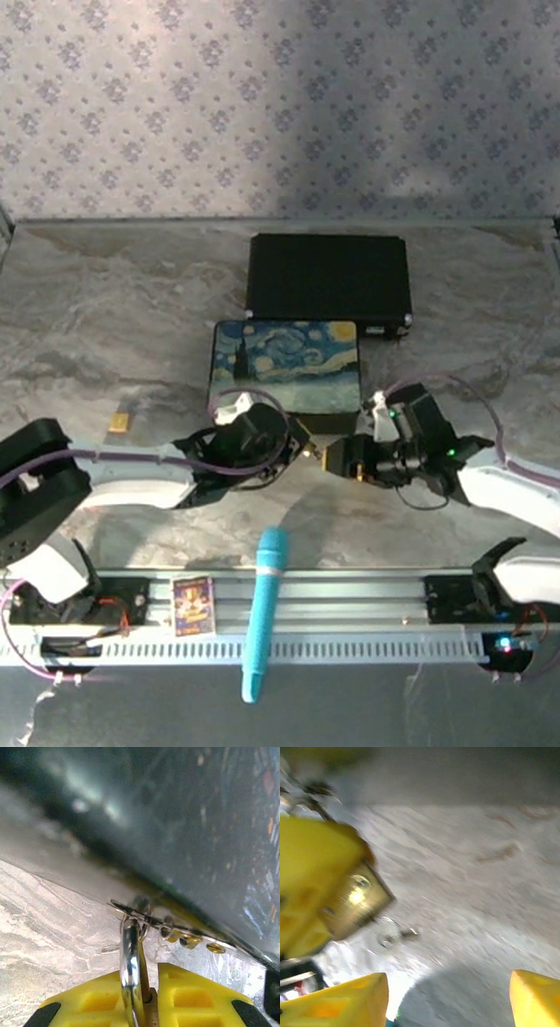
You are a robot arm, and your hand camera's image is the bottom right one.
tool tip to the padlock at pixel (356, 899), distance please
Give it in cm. 5.0
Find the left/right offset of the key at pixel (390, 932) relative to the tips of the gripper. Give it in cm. left 4.7
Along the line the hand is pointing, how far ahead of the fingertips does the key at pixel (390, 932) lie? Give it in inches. 3.6
